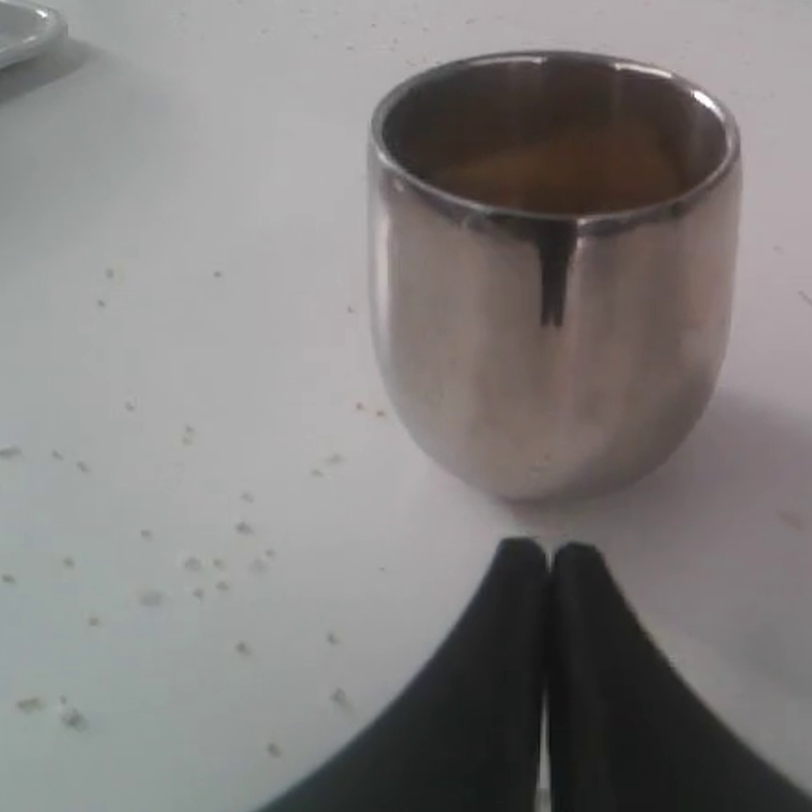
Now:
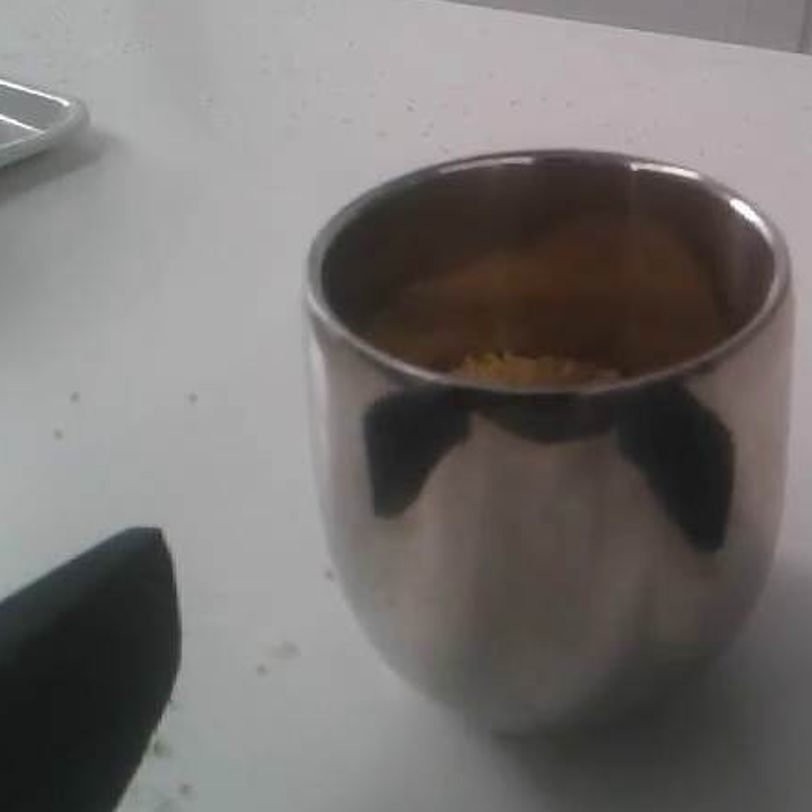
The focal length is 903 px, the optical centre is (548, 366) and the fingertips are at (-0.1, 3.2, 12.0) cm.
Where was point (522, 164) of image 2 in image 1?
[533, 62]
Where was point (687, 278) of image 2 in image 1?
[656, 164]
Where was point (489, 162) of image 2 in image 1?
[507, 59]
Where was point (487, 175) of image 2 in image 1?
[506, 70]
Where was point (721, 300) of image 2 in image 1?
[682, 178]
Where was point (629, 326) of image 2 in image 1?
[611, 201]
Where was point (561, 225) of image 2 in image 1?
[558, 114]
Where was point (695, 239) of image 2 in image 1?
[663, 131]
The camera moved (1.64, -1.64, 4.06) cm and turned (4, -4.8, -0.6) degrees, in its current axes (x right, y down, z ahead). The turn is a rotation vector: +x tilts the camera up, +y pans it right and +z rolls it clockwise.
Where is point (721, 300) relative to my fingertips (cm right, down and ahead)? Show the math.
Match in image 1: (682, 178)
Lens distortion: small
Corrected for the turn = (682, 178) rotated by (-4, 4.8, 0.6) degrees = (760, 242)
Disparity in y = 242 - 300 = -58 px
Pixels from centre = 242 - 366 = -124 px
Depth = (focal length × move down - pixels from centre × move ahead) / disparity = (903 × (-1.64) - (-124) × 4.06) / (-58) = (-1480.92 - (-503.44)) / (-58) = -977.48 / (-58) = 16.9 cm
Right of the camera = (x - centre x) × depth / focal length = (721 - 548) × 16.9 / 903 = 3.2 cm
Down from the camera = (y - centre y) × depth / focal length = (300 - 366) × 16.9 / 903 = -1.2 cm
From the fingertips = (right, down, depth) - fingertips = (3.2, -1.2, 16.9) - (-0.1, 3.2, 12.0) = (3.3, -4.4, 4.9) cm
Is that point where the fingertips would close? no
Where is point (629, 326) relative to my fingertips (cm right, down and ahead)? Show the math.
Match in image 1: (611, 201)
Lens distortion: small
Corrected for the turn = (611, 201) rotated by (-4, 4.8, 0.6) degrees = (688, 265)
Disparity in y = 265 - 326 = -61 px
Pixels from centre = 265 - 366 = -101 px
Depth = (focal length × move down - pixels from centre × move ahead) / disparity = (903 × (-1.64) - (-101) × 4.06) / (-61) = (-1480.92 - (-410.06)) / (-61) = -1070.86 / (-61) = 17.6 cm
Right of the camera = (x - centre x) × depth / focal length = (629 - 548) × 17.6 / 903 = 1.6 cm
Down from the camera = (y - centre y) × depth / focal length = (326 - 366) × 17.6 / 903 = -0.8 cm
From the fingertips = (right, down, depth) - fingertips = (1.6, -0.8, 17.6) - (-0.1, 3.2, 12.0) = (1.7, -4.0, 5.6) cm
Is that point where the fingertips would close? no
